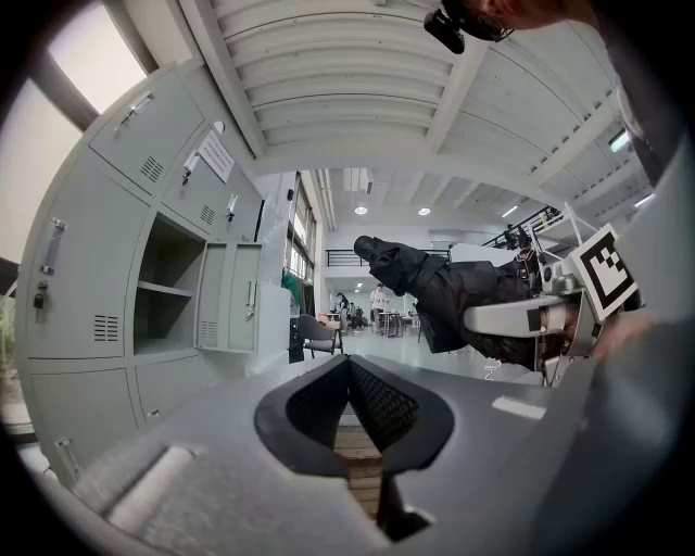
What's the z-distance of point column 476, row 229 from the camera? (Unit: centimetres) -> Its depth is about 559.6 centimetres.
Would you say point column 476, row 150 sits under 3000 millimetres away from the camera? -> Yes.
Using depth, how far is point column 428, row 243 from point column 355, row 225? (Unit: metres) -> Roughly 3.052 metres.
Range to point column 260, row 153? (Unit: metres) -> 1.407 metres.
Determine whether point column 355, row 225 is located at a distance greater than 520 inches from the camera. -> No.
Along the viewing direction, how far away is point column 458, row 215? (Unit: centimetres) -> About 570.2 centimetres from the camera.
